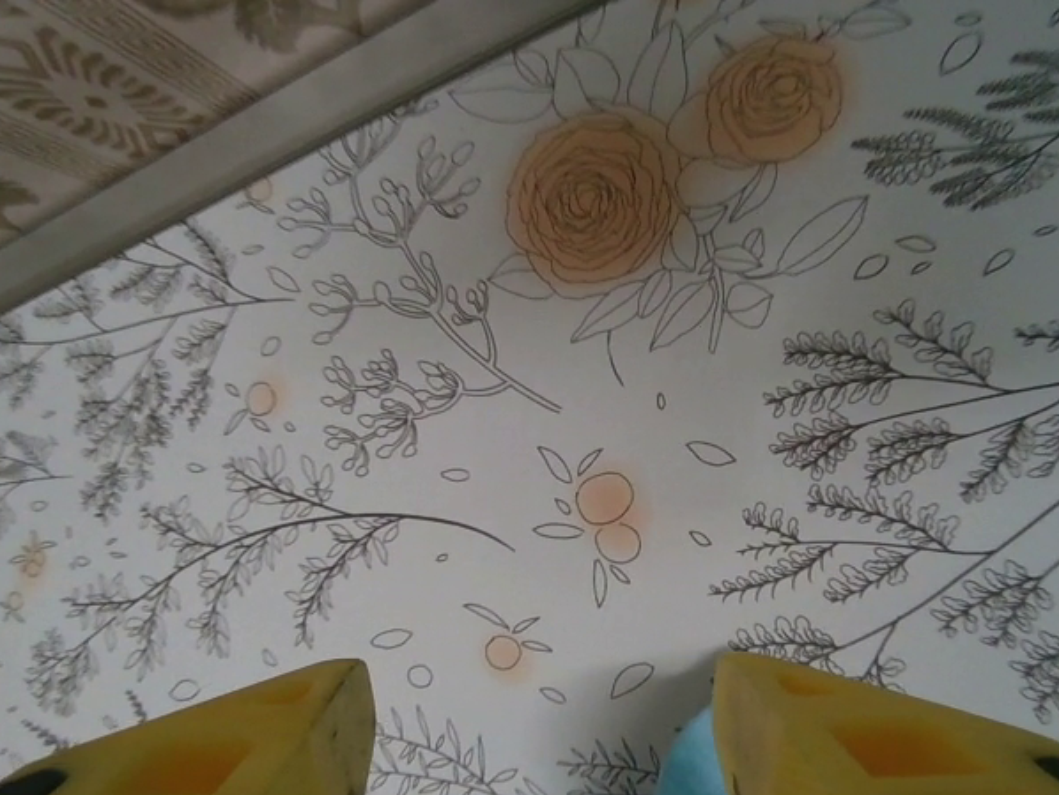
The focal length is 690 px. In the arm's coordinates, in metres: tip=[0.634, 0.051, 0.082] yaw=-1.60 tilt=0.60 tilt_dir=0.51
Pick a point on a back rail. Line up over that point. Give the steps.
Back rail: at (227, 151)
Going straight down, the gripper lands at: (630, 607)
Gap right in the image ≈ -0.112 m
Gap up in the image ≈ 0.122 m
Image right, in the arm's axes = (cos(yaw), sin(yaw)) = (cos(-1.60), sin(-1.60)) = (-0.029, -1.000)
Image up, in the arm's axes = (-sin(yaw), cos(yaw)) = (1.000, -0.029)
Move = gap right × image right + gap up × image up = -0.112 × (-0.029, -1.000) + 0.122 × (1.000, -0.029) = (0.125, 0.108) m
New position = tip + move = (0.634, 0.051) + (0.125, 0.108) = (0.759, 0.159) m
Distance to move = √(0.125² + 0.108²) = 0.165 m
Lined up before moving (within 0.02 m)? 0.165 ≥ 0.02, so no
